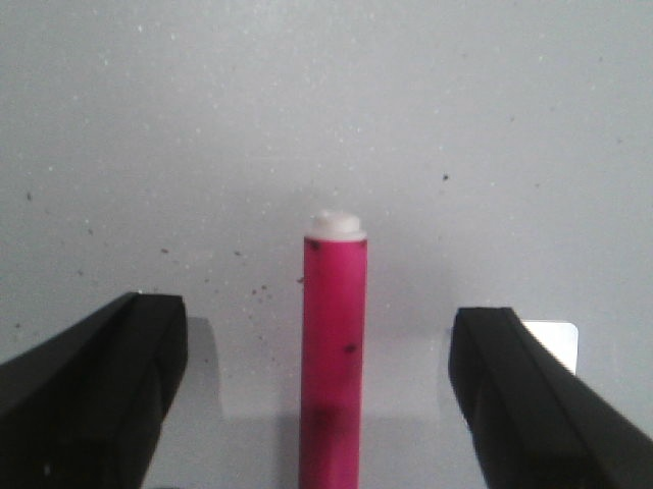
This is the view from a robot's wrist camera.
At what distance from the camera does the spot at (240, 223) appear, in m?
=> Its depth is about 0.132 meters.
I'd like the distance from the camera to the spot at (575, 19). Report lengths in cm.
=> About 12.9 centimeters from the camera.
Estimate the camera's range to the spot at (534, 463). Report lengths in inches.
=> Roughly 2.7 inches.
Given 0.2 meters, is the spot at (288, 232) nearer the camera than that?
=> Yes.
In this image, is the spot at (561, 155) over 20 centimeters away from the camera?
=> No.
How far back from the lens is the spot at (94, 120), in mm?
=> About 130 millimeters.
